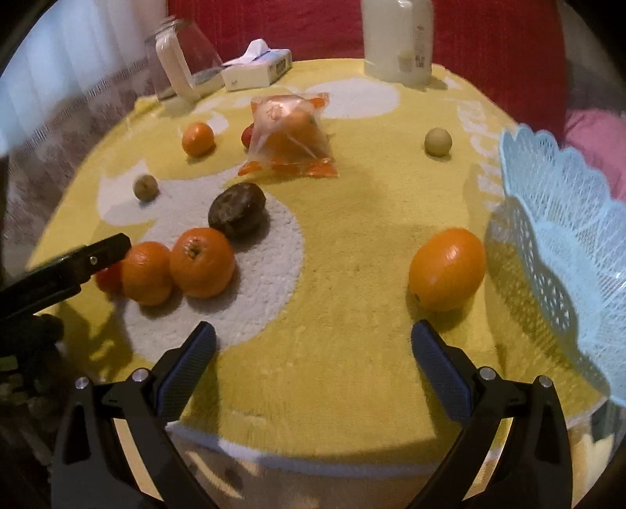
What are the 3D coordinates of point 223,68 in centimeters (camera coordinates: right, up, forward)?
(-15.9, 34.4, 31.8)

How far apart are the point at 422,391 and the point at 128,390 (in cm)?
11.9

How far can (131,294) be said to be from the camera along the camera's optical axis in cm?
11.4

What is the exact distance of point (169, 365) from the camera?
0.07 metres

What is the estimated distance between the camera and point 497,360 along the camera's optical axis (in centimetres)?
9.0

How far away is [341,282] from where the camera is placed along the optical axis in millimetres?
129

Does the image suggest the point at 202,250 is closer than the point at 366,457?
No

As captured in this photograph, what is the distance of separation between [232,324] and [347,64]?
0.50 metres

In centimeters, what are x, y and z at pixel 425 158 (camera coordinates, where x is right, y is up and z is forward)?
(10.0, 8.6, 18.1)

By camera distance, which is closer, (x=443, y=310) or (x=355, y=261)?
(x=443, y=310)

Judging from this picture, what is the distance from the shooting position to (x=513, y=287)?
10.9 centimetres

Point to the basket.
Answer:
(563, 219)

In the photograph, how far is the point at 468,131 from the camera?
0.20 m

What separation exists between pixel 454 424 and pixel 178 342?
0.15 metres

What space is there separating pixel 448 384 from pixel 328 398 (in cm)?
5.3

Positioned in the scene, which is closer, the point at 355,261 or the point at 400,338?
the point at 400,338

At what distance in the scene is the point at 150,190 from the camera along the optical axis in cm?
19.0

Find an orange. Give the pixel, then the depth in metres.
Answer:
[447, 269], 0.093 metres

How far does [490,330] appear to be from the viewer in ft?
0.33
